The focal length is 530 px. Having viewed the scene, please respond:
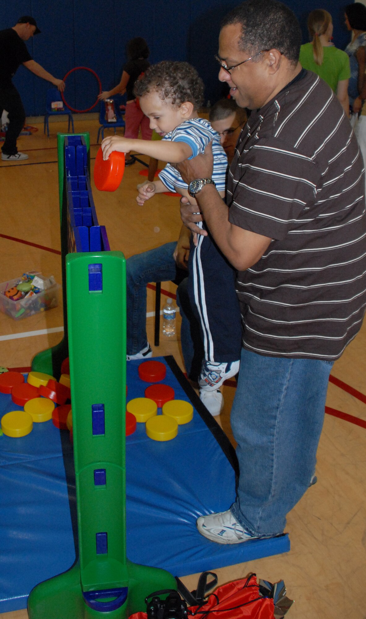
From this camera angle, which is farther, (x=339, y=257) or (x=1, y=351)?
(x=1, y=351)

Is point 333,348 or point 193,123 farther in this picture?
point 193,123

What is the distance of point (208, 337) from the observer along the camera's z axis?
2113 mm

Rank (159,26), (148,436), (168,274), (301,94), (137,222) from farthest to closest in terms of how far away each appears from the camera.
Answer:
(159,26) > (137,222) > (168,274) > (148,436) > (301,94)

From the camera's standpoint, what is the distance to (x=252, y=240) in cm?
128

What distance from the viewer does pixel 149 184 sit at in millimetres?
2033

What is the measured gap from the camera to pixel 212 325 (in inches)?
81.8

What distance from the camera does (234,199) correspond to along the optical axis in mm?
1302

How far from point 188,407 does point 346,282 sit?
1.16m

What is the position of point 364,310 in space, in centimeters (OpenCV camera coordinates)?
(53, 0, 155)

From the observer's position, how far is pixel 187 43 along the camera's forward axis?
895 cm

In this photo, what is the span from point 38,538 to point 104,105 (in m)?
6.47

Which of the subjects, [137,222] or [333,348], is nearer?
[333,348]

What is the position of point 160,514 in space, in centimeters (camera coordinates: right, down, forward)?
(-8, 73, 189)

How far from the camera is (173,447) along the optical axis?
218 cm

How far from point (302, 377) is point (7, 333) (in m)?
2.04

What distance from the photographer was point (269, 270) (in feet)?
4.56

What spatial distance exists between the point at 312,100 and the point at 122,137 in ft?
1.66

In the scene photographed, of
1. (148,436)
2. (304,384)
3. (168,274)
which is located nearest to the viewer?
(304,384)

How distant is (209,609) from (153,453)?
67 centimetres

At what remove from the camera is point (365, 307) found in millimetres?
1552

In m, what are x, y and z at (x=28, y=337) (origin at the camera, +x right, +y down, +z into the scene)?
(-0.87, 0.16, 3.02)

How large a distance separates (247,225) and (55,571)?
1224mm
